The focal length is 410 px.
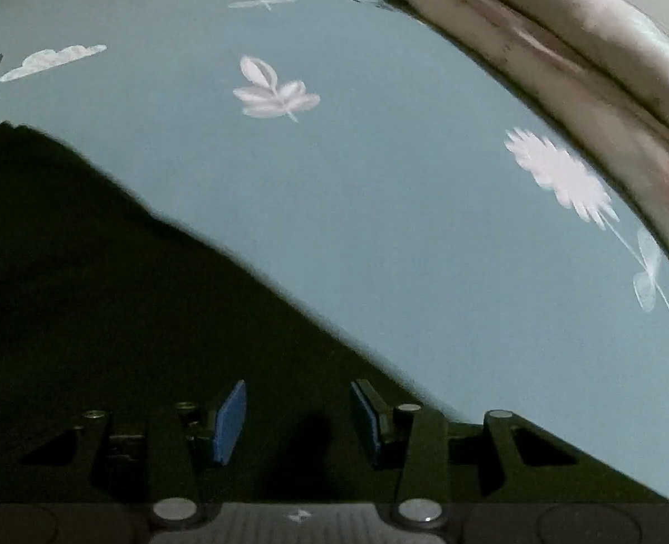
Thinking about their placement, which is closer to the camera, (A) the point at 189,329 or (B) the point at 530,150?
(A) the point at 189,329

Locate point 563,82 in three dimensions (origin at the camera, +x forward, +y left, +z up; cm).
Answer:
(42.6, -29.3, 24.3)

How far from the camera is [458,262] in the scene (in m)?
0.27

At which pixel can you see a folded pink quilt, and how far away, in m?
[635,95], 0.356 m

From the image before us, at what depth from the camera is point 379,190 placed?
0.30 meters

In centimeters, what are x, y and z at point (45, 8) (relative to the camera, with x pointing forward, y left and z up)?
(46.2, 47.3, 46.0)

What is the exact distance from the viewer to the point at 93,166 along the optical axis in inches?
10.13

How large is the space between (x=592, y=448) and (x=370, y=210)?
0.22 meters

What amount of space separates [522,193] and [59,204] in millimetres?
373

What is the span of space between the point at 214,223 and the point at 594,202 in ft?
1.24

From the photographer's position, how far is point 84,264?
20.5 cm

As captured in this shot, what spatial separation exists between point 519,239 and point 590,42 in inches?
12.47

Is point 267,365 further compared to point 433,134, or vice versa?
point 433,134

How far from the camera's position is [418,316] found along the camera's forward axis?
0.24m

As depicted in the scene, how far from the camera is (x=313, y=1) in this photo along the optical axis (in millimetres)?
559

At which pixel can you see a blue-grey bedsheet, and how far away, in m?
(397, 222), 0.284 m

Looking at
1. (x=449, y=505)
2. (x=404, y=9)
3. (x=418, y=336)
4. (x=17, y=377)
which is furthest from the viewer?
(x=404, y=9)

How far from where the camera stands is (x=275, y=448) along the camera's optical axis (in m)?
0.17

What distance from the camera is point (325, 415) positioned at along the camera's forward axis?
18.6 centimetres
